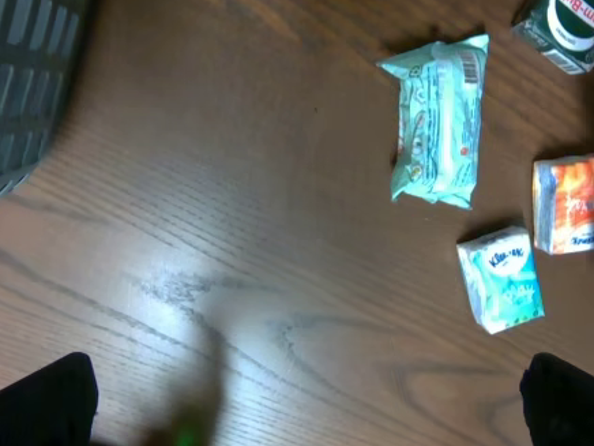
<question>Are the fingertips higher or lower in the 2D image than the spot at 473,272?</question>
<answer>lower</answer>
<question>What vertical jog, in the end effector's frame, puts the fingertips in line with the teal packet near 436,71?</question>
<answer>up: 3.3 centimetres</answer>
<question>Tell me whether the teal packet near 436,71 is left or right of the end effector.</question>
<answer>right</answer>
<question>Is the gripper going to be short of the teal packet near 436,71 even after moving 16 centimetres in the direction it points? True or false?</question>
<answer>true</answer>
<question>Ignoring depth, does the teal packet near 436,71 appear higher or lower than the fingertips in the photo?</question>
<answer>higher</answer>
